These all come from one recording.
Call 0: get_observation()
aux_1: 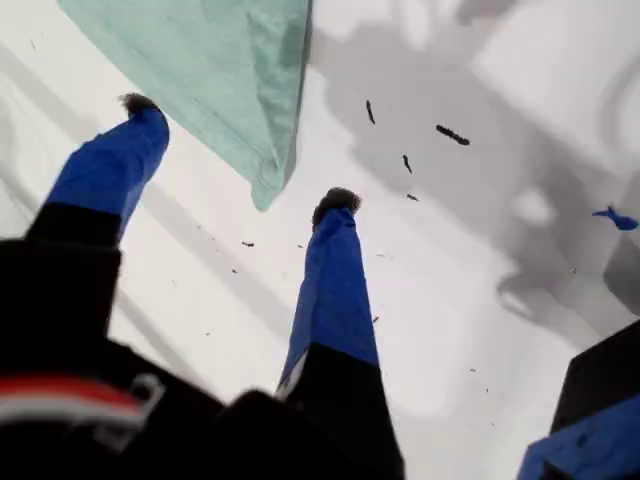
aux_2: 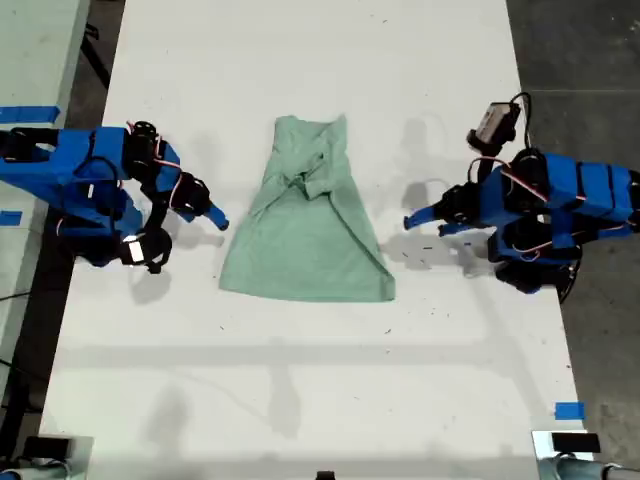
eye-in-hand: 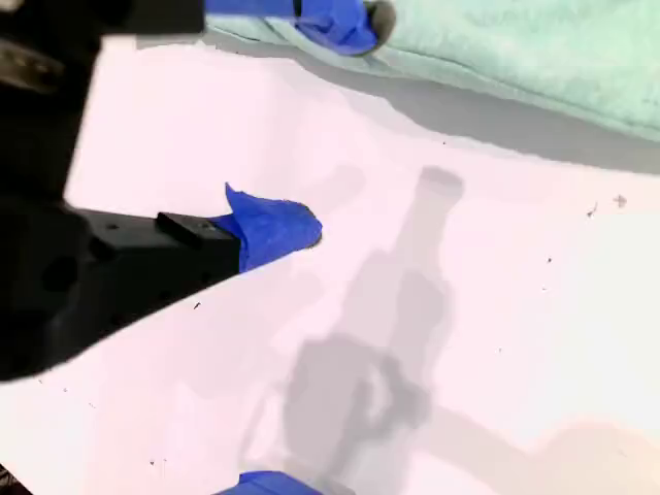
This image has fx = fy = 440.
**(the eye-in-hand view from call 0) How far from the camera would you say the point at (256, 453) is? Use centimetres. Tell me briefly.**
Close to 17.4 centimetres.

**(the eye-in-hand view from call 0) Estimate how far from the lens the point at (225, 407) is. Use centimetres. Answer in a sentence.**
Its depth is about 18.8 centimetres.

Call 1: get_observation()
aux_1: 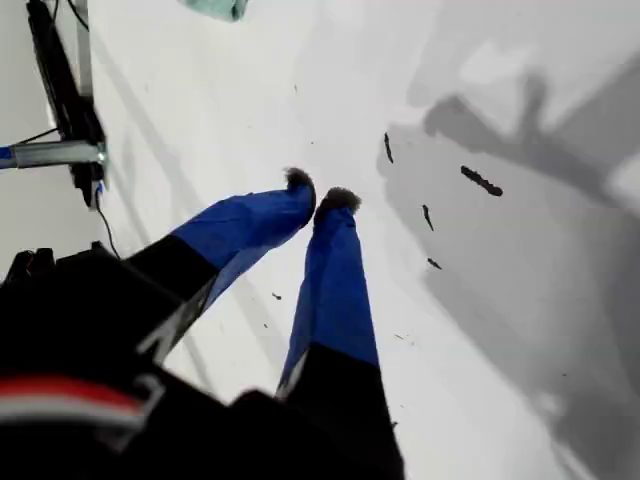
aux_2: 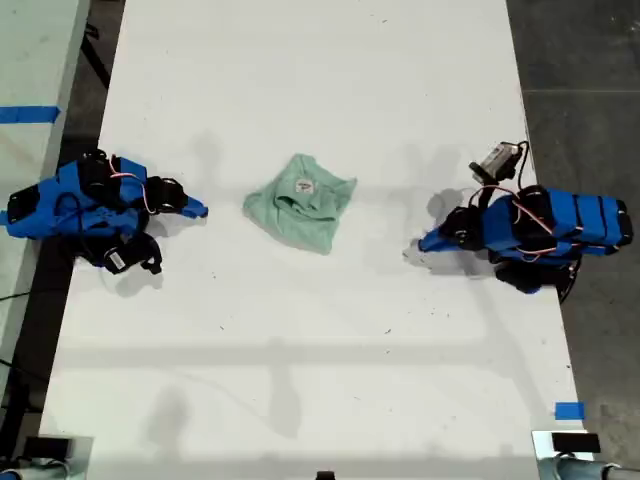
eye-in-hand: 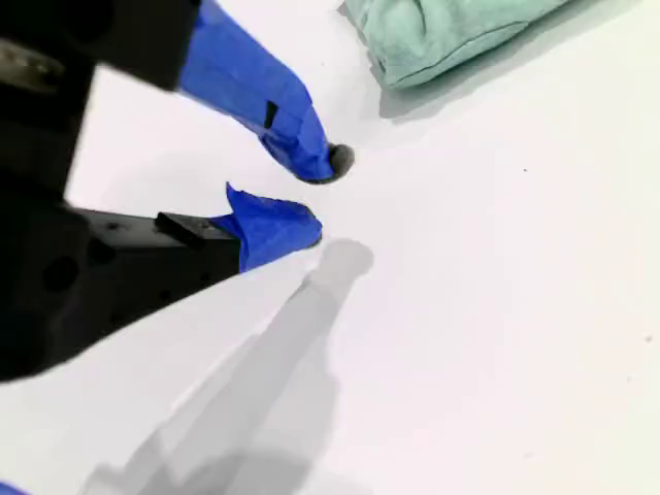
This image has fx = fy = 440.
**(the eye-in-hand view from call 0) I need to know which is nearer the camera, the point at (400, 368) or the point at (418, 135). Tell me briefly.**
Should be the point at (400, 368).

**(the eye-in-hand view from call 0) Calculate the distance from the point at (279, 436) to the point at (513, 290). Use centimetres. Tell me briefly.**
About 10.5 centimetres.

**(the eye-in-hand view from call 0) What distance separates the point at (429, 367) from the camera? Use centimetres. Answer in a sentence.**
It's roughly 14.8 centimetres from the lens.

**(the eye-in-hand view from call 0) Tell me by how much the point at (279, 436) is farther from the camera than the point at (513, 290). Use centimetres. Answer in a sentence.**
It's 3.0 centimetres farther away.

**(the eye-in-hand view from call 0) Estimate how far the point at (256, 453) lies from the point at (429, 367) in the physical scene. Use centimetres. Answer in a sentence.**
It comes to 8.0 centimetres.

